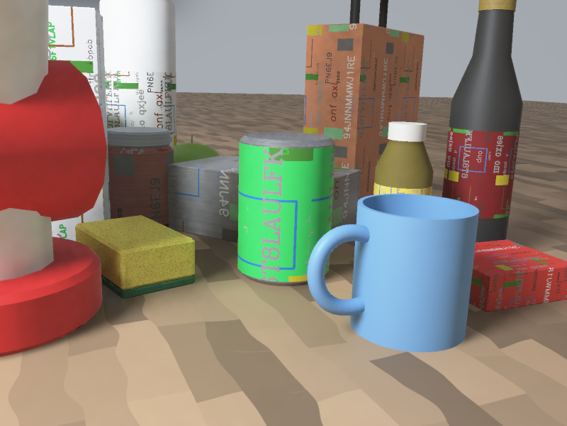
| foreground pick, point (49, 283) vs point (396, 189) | point (49, 283) |
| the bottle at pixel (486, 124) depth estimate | 484mm |
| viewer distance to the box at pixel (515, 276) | 401mm |
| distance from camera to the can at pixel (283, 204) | 417mm |
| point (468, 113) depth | 489mm |
